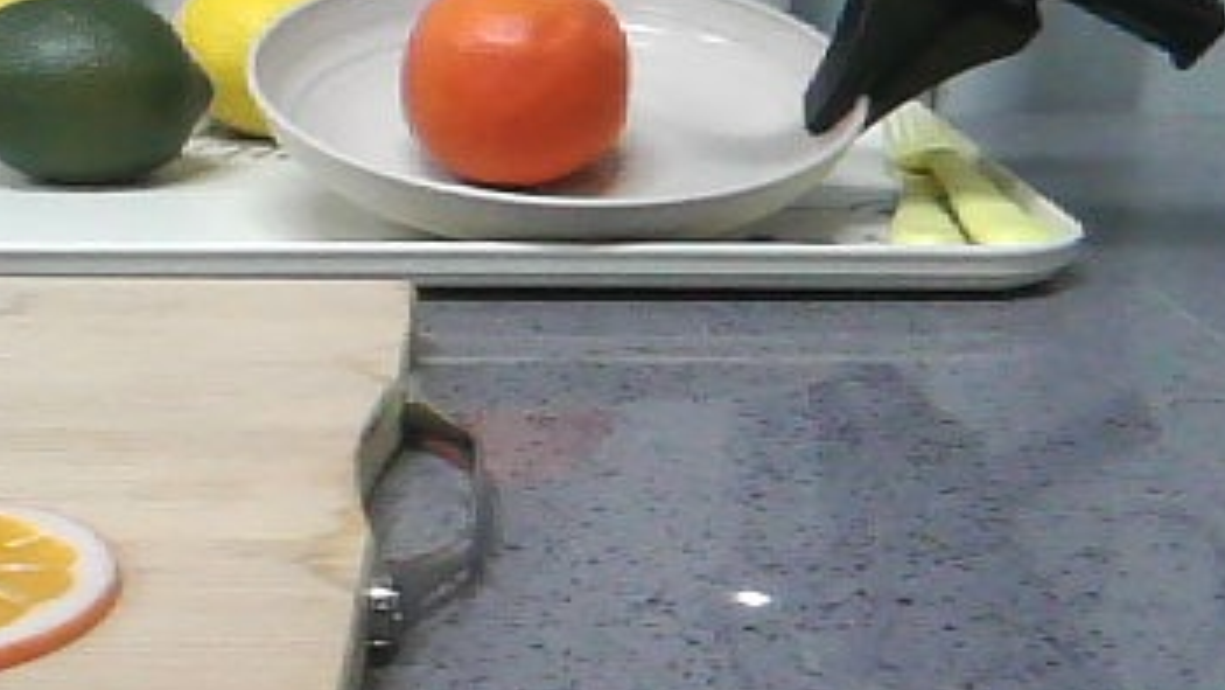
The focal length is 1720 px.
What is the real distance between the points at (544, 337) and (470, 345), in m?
0.021
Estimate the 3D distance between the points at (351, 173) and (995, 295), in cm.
18.4
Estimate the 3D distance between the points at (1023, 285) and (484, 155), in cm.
15.9
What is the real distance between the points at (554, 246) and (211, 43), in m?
0.239
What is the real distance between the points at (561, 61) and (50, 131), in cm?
18.5
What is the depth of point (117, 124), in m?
0.578
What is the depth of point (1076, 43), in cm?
77.7
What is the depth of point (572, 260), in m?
0.478
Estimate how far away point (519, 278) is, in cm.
48.2
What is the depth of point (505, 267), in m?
0.481
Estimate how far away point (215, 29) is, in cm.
65.1
